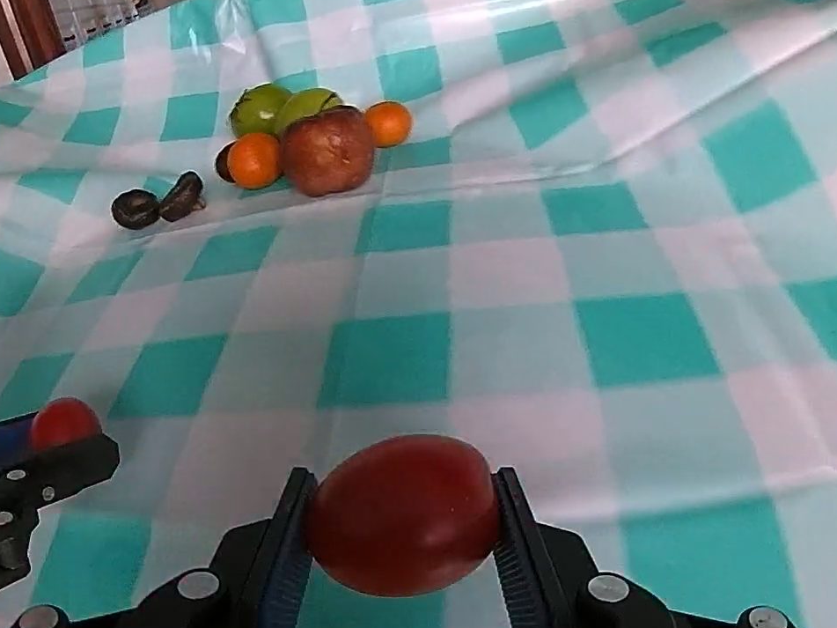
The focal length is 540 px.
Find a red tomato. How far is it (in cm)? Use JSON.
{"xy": [400, 520], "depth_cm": 10.0}
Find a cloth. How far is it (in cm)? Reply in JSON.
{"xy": [708, 237], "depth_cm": 25.9}
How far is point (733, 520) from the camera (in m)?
0.147
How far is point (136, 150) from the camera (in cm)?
46.7
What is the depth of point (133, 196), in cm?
40.5
